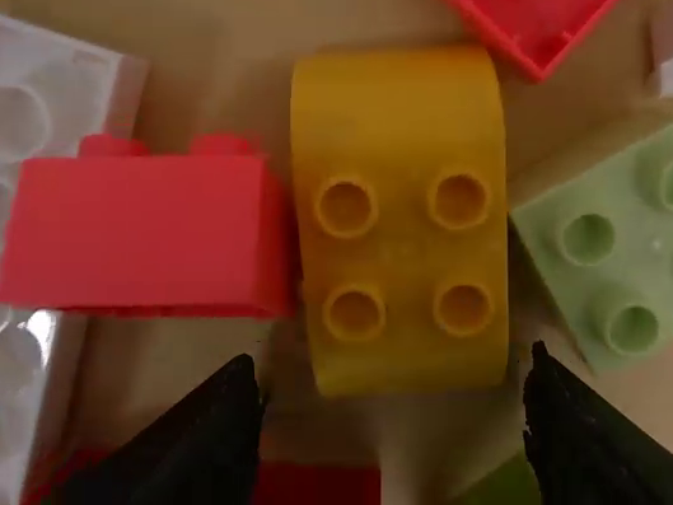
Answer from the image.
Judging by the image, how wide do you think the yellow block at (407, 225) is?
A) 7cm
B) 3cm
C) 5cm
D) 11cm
B
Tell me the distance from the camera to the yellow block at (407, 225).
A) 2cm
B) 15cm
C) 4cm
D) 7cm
D
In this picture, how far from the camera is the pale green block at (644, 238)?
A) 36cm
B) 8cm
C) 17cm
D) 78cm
B
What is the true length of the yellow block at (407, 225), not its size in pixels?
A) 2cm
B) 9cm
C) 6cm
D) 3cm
C
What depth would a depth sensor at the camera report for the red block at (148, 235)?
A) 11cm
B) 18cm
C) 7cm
C
